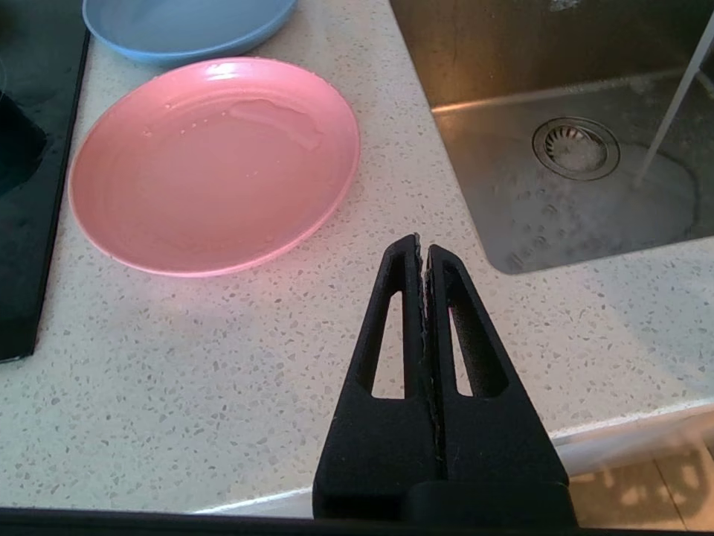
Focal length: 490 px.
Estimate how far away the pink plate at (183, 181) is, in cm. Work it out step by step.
Actual size ≈ 20.0 cm
Endpoints: (81, 227), (349, 107)
Apparent size = √((349 − 81)² + (227 − 107)²) = 294 px
Depth = focal length × actual size / apparent size = 490 × 20.0 / 294 = 33.3 cm
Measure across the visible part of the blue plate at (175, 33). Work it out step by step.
Actual size ≈ 15.3 cm
Endpoints: (92, 33), (274, 33)
Apparent size = 274 − 92 = 182 px
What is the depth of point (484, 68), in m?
0.665
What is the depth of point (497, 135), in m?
0.683
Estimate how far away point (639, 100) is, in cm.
70.7
